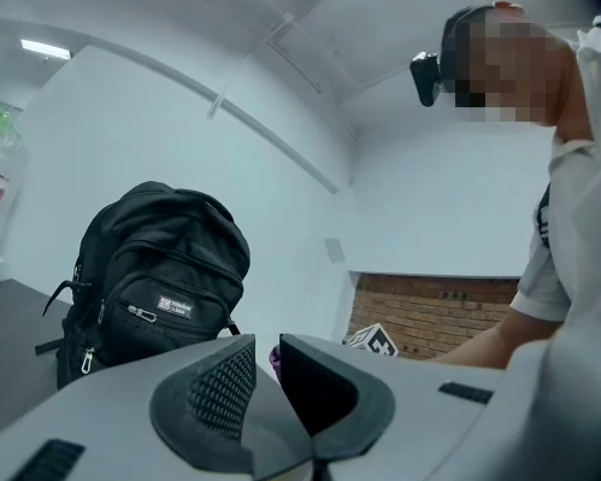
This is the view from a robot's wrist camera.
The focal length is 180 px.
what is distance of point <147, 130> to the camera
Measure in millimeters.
662 millimeters
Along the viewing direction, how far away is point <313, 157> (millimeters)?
1520 millimeters
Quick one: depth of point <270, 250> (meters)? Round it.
1.19 meters
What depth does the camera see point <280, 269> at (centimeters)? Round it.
123 centimeters
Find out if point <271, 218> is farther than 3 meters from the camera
no
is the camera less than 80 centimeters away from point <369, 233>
no
